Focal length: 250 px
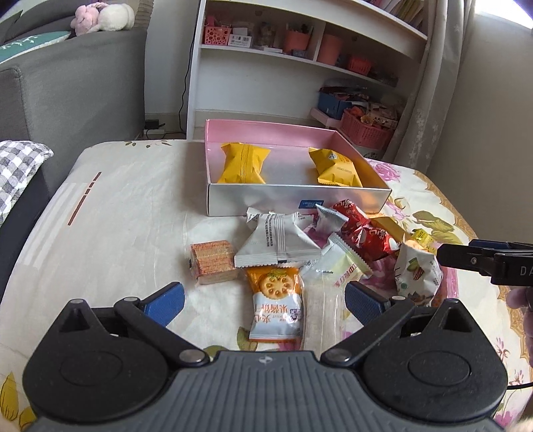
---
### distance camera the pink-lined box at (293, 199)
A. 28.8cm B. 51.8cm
A. 28.8cm

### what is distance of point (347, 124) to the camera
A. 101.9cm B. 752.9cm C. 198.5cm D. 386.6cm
A. 101.9cm

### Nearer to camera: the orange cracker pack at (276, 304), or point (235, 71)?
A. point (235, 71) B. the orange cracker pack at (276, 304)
B. the orange cracker pack at (276, 304)

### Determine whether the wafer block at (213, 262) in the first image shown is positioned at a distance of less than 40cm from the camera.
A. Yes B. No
A. Yes

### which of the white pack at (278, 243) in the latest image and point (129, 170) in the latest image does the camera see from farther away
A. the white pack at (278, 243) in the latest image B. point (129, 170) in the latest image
B. point (129, 170) in the latest image

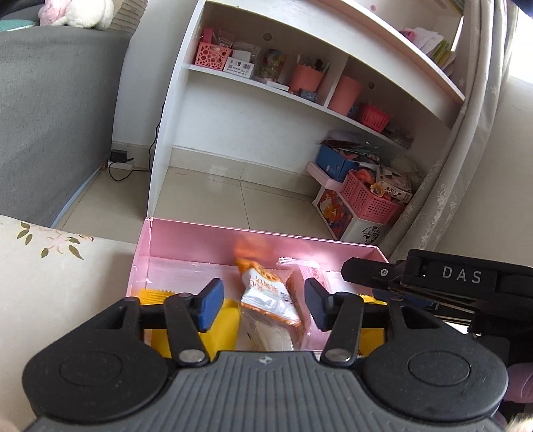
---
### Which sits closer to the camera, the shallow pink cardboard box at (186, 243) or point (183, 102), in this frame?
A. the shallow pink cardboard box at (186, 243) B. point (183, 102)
A. the shallow pink cardboard box at (186, 243)

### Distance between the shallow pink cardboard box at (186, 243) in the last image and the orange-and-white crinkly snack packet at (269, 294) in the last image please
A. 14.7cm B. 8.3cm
B. 8.3cm

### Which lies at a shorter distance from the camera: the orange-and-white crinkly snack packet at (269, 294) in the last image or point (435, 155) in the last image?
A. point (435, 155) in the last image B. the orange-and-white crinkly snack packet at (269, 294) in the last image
B. the orange-and-white crinkly snack packet at (269, 294) in the last image

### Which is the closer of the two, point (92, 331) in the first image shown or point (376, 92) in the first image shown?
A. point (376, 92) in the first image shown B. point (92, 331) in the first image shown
B. point (92, 331) in the first image shown

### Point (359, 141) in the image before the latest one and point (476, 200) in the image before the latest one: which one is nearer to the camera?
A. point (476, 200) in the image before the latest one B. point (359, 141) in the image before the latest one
A. point (476, 200) in the image before the latest one

